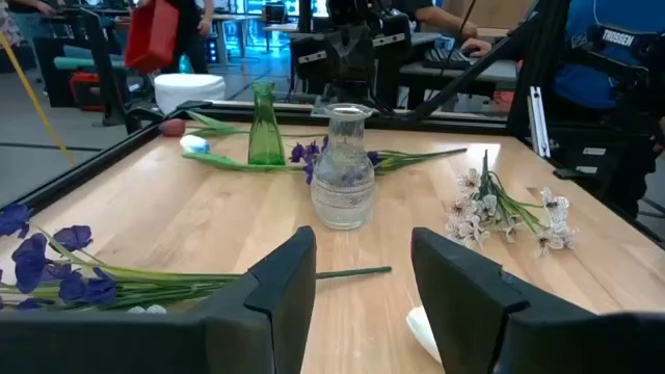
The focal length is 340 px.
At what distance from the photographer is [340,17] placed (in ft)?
1.706

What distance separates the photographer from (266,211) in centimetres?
42.0

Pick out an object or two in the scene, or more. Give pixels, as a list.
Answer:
- clear vase (342, 171)

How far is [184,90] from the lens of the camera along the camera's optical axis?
7.365ft

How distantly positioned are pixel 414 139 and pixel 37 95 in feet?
17.083

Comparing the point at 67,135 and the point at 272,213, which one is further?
the point at 67,135

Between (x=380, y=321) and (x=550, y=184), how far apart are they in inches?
16.17

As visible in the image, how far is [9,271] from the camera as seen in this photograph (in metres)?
0.308

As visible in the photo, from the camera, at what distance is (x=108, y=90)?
11.061 ft

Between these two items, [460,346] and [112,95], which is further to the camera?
[112,95]

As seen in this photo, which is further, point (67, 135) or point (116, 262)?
point (67, 135)

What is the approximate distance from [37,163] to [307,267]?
3.305 metres

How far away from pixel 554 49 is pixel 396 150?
0.407m

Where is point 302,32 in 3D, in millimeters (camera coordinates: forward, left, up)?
(1277, 124, 601)

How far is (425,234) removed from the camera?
0.097 metres

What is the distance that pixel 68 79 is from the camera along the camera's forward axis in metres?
3.736

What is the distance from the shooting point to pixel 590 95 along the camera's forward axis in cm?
76.7

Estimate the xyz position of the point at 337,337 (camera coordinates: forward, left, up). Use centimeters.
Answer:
(26.2, -0.1, -11.5)
